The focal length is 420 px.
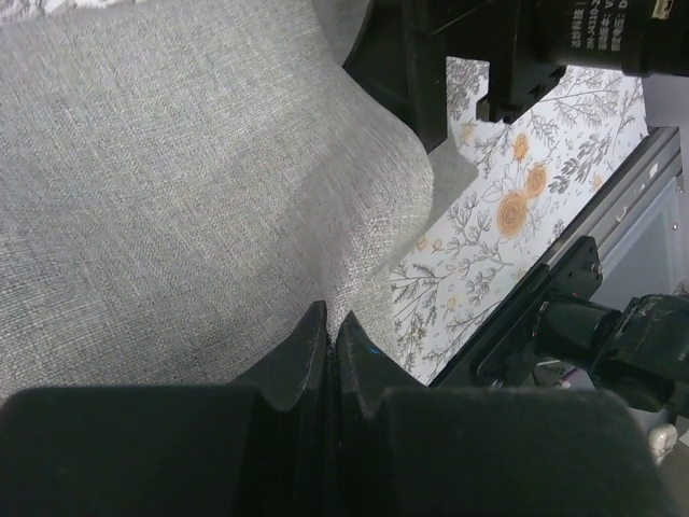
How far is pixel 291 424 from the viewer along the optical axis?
43mm

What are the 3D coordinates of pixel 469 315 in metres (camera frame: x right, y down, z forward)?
(0.115, 0.045, 0.362)

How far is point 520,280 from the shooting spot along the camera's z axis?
15.41 inches

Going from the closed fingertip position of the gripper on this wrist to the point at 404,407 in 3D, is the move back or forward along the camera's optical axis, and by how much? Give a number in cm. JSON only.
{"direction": "back", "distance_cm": 11.7}

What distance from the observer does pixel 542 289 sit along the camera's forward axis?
402 mm

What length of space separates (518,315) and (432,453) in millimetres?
398

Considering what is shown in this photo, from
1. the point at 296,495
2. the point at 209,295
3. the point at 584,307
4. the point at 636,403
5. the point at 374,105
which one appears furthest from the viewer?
the point at 584,307

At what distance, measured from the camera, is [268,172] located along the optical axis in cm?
19.2

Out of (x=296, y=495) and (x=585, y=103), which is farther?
(x=585, y=103)

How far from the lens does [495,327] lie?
38.0cm

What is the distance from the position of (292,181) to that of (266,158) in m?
0.016

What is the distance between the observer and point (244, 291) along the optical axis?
17.4 centimetres

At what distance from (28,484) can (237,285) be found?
5.78 inches

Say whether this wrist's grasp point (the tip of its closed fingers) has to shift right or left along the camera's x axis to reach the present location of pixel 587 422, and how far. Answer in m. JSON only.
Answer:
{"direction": "right", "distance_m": 0.020}

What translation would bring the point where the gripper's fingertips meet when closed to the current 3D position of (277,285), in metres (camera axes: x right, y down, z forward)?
(-0.023, -0.008, 0.025)

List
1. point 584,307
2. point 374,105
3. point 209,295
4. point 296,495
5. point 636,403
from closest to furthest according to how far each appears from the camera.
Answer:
point 296,495
point 209,295
point 374,105
point 636,403
point 584,307

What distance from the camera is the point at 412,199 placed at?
0.162 meters

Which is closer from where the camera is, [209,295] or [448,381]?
[209,295]

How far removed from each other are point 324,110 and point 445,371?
253mm

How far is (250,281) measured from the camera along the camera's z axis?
6.91 inches

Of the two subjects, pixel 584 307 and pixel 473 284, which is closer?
pixel 473 284

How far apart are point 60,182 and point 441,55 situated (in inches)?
6.15

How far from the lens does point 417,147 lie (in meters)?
0.172

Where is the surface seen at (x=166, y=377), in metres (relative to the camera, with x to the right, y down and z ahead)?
(-0.064, 0.043, 0.159)

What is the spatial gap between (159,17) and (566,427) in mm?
215

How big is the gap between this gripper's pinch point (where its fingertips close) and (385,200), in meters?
0.047

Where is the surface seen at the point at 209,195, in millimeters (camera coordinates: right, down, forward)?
(-55, -29, 183)
